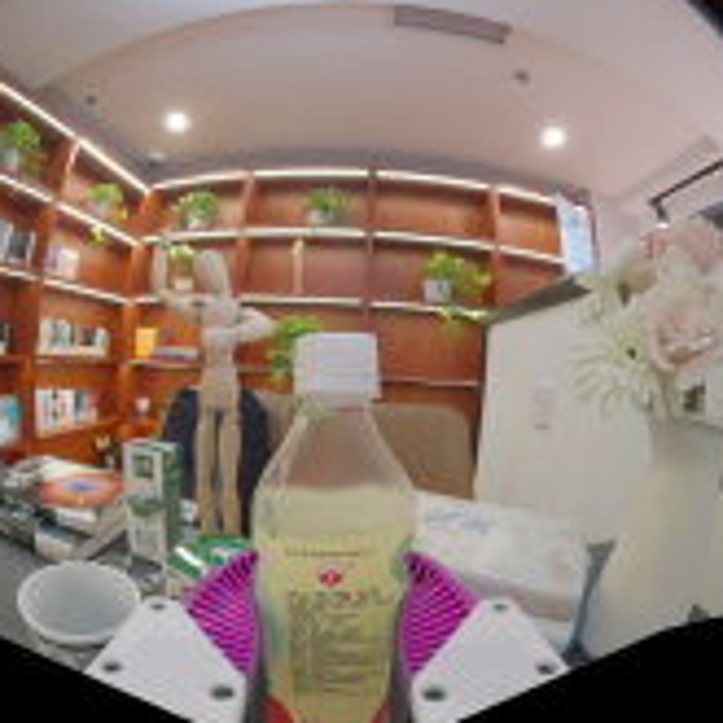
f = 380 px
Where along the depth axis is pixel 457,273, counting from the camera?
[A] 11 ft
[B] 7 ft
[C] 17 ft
B
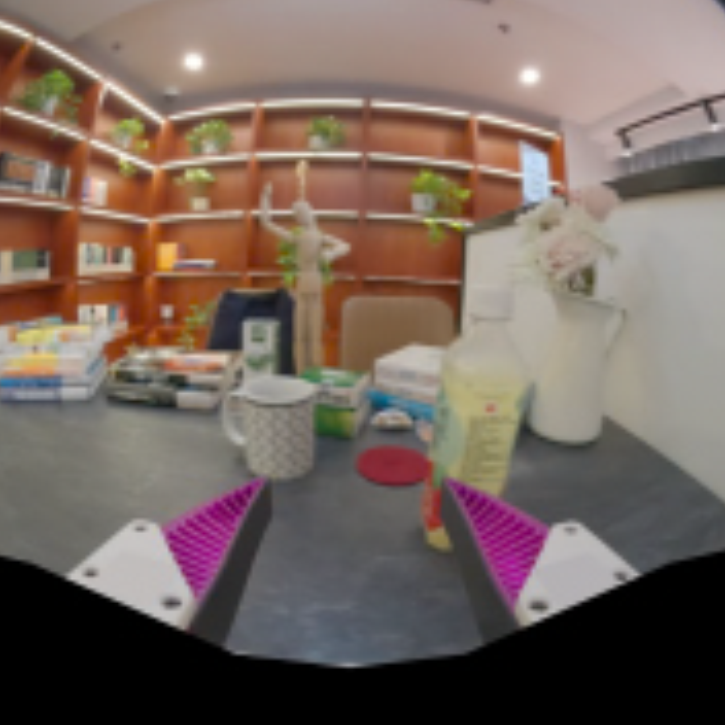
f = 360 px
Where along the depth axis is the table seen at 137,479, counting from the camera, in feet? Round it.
1 ft
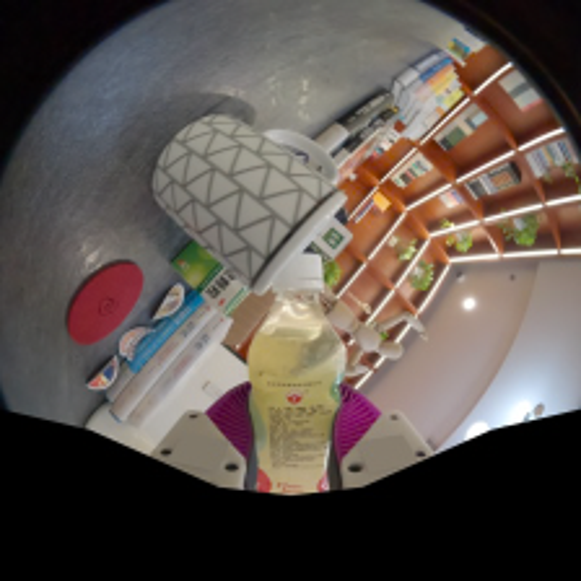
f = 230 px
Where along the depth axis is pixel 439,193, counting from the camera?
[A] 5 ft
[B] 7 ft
A
